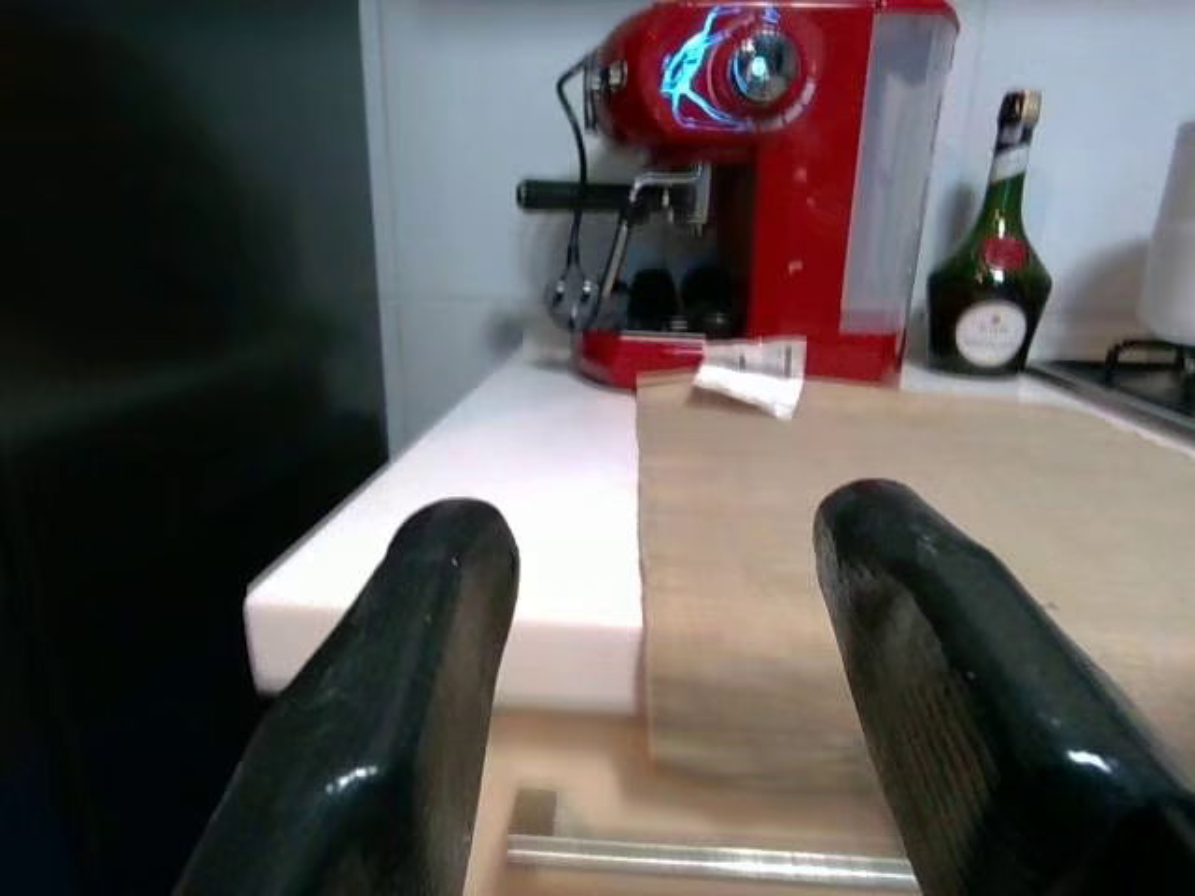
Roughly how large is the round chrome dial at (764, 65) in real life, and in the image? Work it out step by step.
Real span ≈ 4.4 cm
Edge pixels: (738, 92), (788, 42)
Span in pixels = √((788 − 738)² + (92 − 42)²) = 71 px
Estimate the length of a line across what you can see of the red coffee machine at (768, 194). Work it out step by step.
Real span ≈ 31.2 cm
Edge pixels: (518, 194), (925, 194)
Span in pixels = 925 − 518 = 407 px
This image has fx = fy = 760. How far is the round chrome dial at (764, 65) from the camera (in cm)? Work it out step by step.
Distance from the camera = focal length × real span ÷ span in pixels = 760 × 4.4 ÷ 71 = 47.1 cm
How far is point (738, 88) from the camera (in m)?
0.52
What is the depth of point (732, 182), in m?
0.58
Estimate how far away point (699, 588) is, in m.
0.26
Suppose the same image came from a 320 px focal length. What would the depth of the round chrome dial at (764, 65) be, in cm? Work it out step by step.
Distance from the camera = focal length × real span ÷ span in pixels = 320 × 4.4 ÷ 71 = 19.8 cm
